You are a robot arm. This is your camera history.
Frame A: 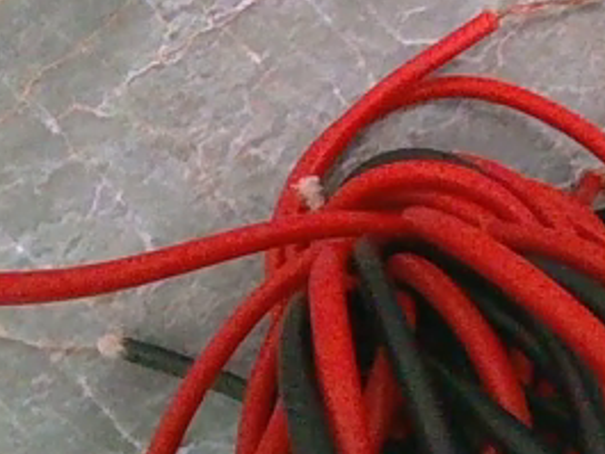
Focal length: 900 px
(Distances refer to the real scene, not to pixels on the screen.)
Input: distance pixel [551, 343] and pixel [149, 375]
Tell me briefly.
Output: 7.0 centimetres
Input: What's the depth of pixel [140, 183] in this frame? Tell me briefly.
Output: Roughly 14.0 centimetres.
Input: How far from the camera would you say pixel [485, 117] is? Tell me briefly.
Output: It's about 13.4 centimetres away.
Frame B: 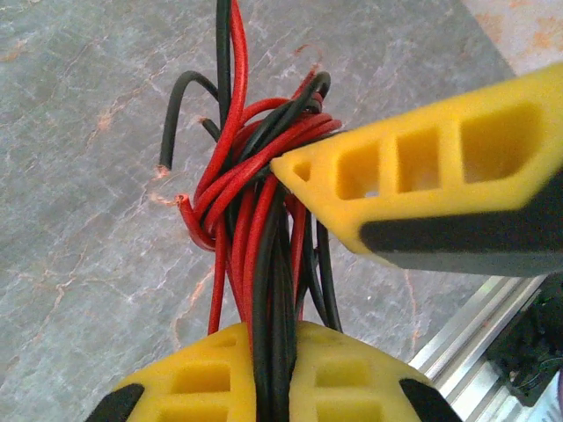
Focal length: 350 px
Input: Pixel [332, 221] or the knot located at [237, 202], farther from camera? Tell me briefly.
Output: The knot located at [237, 202] is further away.
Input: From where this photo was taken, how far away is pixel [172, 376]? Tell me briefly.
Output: The camera is 6.4 centimetres from pixel [172, 376].
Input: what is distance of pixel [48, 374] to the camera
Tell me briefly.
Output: Approximately 25.6 centimetres.
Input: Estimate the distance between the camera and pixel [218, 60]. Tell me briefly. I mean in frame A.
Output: 13.8 centimetres.
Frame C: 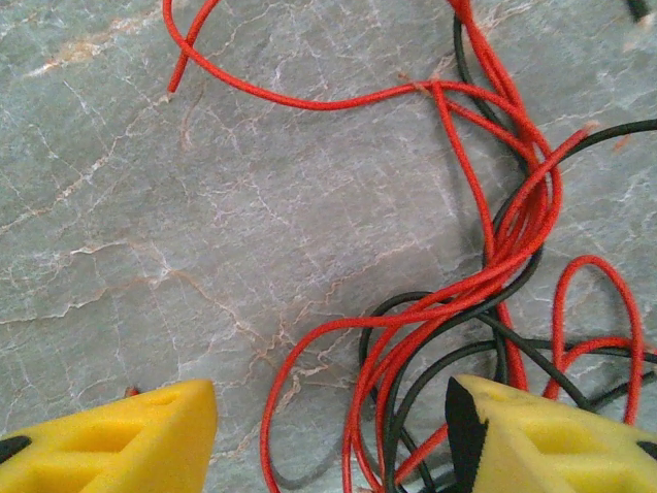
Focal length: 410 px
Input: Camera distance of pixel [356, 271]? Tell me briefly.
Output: Roughly 15.8 centimetres.
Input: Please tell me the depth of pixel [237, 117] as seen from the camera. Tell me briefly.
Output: It's 16.4 centimetres away.
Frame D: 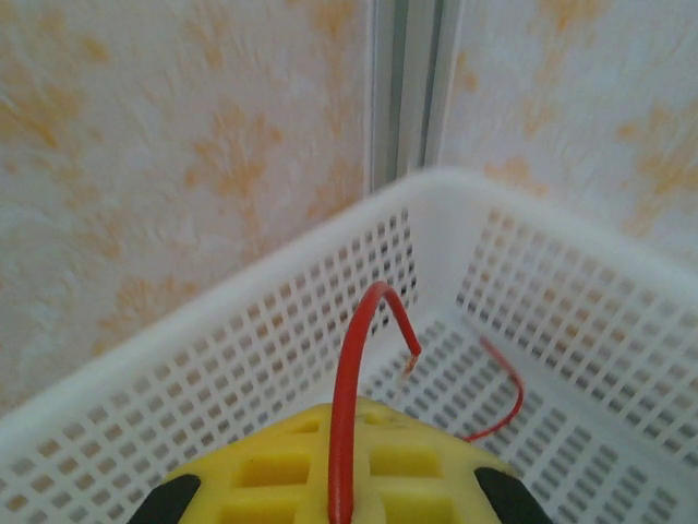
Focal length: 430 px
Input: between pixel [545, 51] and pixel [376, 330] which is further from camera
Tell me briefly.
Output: Pixel [376, 330] is further.
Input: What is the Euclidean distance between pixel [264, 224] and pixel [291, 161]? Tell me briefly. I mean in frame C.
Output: Close to 2.7 centimetres.
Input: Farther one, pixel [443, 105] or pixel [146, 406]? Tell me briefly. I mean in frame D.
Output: The farther one is pixel [443, 105].
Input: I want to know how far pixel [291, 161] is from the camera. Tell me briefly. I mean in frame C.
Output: 16.2 centimetres.
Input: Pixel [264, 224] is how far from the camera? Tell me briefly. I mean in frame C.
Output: Maybe 16.1 centimetres.
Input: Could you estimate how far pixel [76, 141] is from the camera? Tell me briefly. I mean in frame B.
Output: It's about 30.8 centimetres away.
